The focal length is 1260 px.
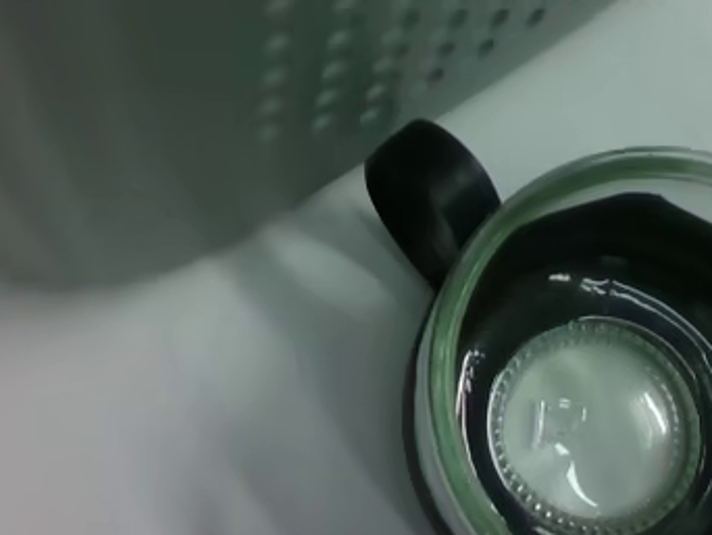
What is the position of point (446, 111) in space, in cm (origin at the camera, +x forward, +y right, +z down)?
(22.9, 1.6, -2.8)

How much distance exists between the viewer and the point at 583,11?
222mm

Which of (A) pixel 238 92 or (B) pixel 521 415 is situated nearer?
(A) pixel 238 92

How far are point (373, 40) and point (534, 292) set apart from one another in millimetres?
75

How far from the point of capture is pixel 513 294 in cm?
22.5

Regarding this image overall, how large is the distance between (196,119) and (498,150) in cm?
9.6

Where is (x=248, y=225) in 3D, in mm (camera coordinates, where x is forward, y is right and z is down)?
(225, -19, -7)

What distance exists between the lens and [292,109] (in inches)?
6.98

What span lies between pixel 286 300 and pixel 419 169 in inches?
1.62

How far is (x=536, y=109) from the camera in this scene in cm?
24.6

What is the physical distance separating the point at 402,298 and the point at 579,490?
0.047m

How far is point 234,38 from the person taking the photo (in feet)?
0.469

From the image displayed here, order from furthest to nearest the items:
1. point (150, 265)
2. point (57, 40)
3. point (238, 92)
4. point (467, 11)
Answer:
point (150, 265), point (467, 11), point (238, 92), point (57, 40)

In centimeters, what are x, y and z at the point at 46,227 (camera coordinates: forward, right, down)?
(17.7, -4.2, -0.5)

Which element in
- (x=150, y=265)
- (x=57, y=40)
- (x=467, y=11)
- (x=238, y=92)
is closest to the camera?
(x=57, y=40)

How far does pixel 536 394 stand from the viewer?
0.761 ft

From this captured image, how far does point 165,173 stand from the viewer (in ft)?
0.568

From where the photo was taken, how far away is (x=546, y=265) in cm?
22.4

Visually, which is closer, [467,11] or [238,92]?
[238,92]

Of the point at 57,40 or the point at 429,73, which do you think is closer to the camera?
the point at 57,40

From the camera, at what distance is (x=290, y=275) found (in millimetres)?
231

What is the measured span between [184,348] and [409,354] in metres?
0.040

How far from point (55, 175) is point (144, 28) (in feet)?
0.114
